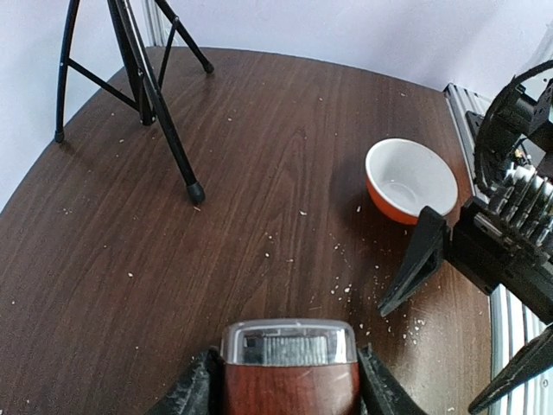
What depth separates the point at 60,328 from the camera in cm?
23.6

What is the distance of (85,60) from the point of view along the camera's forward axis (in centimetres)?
41.4

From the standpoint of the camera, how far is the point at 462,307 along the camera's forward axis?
280mm

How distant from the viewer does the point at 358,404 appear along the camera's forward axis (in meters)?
0.060

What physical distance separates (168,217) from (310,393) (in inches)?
11.67

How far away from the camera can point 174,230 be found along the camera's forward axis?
1.026 ft

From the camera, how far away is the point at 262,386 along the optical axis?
0.067 meters

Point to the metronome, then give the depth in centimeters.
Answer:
(289, 367), 6.8 centimeters

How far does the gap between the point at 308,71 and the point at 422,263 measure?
464mm

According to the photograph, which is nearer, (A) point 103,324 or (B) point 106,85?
(A) point 103,324

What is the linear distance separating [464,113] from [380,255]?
1.316ft

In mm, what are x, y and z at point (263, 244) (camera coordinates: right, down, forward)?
(-22, 30, 312)

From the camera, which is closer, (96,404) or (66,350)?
(96,404)

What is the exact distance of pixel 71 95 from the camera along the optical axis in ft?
1.348

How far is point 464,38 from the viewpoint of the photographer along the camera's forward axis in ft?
1.515

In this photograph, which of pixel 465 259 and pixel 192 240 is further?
pixel 192 240

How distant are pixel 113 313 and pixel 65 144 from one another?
0.320 m

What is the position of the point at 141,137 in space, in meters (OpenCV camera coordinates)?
(-0.218, -0.120, 0.394)
